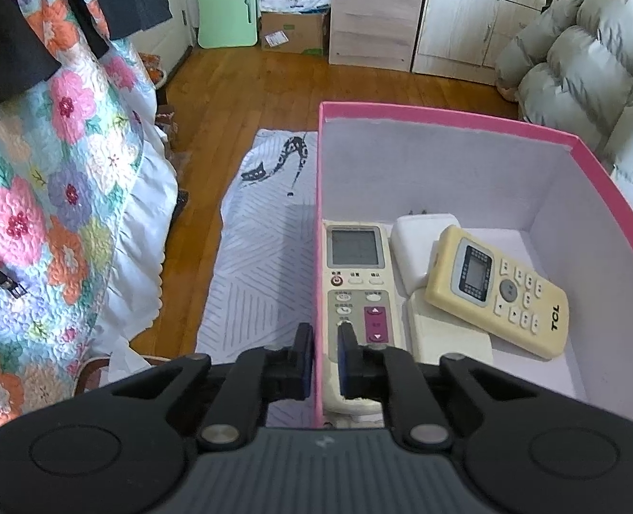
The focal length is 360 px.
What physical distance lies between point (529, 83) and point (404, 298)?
100.0 cm

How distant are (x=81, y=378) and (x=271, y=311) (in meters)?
0.807

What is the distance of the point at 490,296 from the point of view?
20.6cm

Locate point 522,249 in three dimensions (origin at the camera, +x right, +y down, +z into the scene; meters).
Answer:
(0.183, -0.006, 0.280)

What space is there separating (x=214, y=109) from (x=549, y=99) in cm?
134.3

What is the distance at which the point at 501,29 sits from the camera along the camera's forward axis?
137.4 centimetres

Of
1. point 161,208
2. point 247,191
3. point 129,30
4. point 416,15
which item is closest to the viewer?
point 247,191

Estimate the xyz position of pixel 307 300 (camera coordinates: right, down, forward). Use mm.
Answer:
(-6, 30, 246)

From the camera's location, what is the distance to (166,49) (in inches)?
61.28

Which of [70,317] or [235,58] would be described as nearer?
[70,317]

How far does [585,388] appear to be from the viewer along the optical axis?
0.197 meters

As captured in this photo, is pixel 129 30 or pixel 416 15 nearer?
pixel 129 30

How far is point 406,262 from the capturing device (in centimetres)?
24.0

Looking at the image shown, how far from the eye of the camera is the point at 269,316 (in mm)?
238

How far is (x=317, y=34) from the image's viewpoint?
1656 millimetres

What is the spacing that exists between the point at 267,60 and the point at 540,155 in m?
1.876

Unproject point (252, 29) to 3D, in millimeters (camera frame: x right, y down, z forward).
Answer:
(-384, -1346, 1785)

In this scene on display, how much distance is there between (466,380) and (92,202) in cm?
87.7

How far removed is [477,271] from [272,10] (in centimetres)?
193.3

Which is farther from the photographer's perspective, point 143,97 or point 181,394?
point 143,97

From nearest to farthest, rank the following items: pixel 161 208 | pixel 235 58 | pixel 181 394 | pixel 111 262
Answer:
pixel 181 394 < pixel 111 262 < pixel 161 208 < pixel 235 58

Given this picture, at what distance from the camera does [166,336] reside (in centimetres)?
90.2

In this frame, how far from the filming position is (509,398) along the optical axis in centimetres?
6.7
